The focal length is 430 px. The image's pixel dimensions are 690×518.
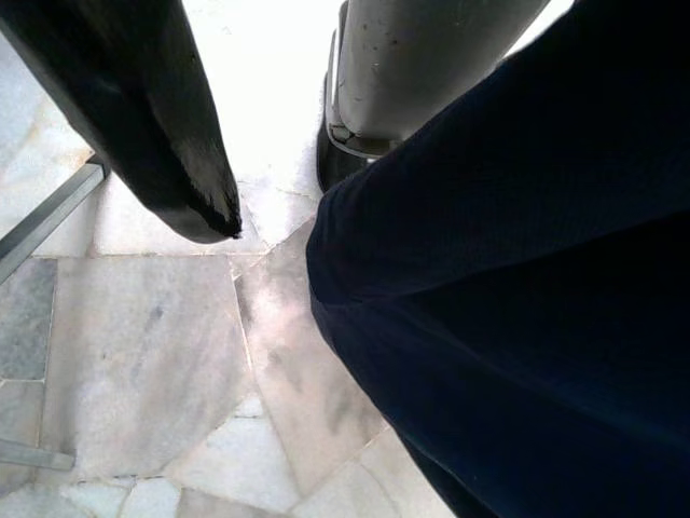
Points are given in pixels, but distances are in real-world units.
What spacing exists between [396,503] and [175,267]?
1.504 feet

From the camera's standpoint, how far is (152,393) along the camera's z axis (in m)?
0.588

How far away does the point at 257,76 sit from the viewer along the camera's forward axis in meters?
0.583

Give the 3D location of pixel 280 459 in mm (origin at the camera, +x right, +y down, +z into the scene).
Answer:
(-92, 269, 603)

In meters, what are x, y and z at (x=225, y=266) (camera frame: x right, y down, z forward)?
(-0.166, -0.003, 0.591)

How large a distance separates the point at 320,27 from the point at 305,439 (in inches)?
22.69

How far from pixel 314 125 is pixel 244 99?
0.101 meters

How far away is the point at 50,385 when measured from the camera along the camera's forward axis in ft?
1.879

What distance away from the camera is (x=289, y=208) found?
595 mm

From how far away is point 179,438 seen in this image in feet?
1.945

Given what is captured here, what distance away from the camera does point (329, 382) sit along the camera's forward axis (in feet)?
1.991

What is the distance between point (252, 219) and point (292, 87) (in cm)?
18.9

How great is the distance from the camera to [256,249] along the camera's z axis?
23.38 inches

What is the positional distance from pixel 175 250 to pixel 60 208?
14.1 centimetres

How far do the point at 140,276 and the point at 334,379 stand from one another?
0.990 ft

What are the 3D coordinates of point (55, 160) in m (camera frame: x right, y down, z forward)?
(-0.383, -0.142, 0.560)

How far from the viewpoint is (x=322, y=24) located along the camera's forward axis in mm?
592

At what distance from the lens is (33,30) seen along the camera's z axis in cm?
7.4
